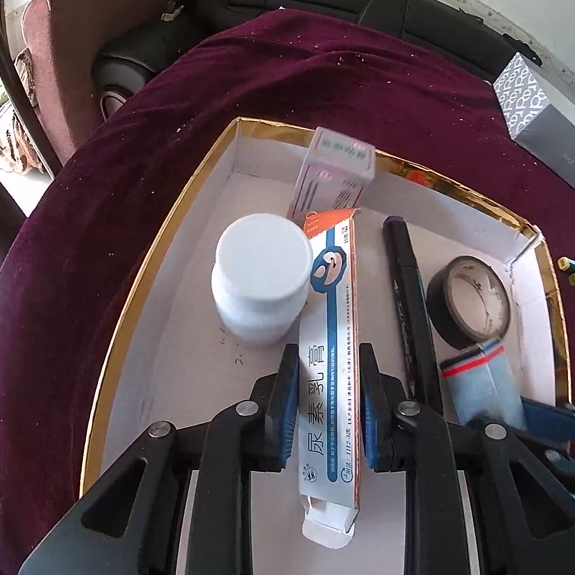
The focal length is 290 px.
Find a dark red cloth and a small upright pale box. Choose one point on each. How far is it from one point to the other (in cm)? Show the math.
Dark red cloth: pixel (372, 70), depth ≈ 28.5 cm
Small upright pale box: pixel (334, 173), depth ≈ 12.6 cm
Offset across the image ≈ 21.6 cm
Depth offset = 28.5 - 12.6 = 15.9 cm
Straight-line distance = √(offset across the image² + depth offset²) = √(21.6² + 15.9²) = 26.8 cm
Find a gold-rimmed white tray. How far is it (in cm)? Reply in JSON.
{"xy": [173, 244], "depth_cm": 10.8}
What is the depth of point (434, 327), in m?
0.16
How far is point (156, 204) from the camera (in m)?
0.14
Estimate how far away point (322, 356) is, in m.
0.10
